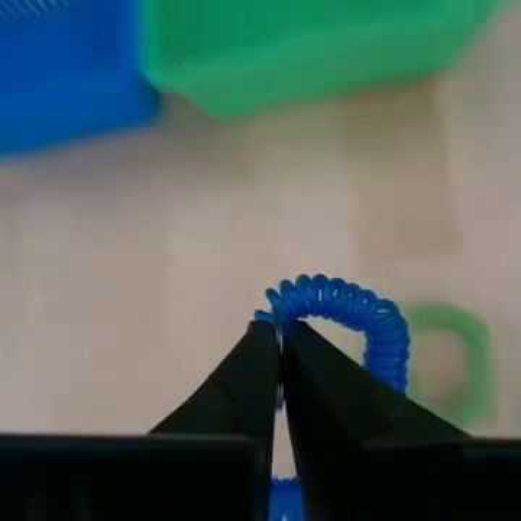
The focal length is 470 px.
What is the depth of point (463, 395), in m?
0.198
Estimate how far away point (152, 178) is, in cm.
25.9
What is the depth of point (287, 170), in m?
0.239
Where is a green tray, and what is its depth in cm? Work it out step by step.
Position in the image: (246, 55)
Edges: (142, 60), (453, 60)
Span in pixels = 453 - 142 = 311 px
Actual span ≈ 13.6 cm
Depth = focal length × actual span / span in pixels = 470 × 13.6 / 311 = 20.6 cm
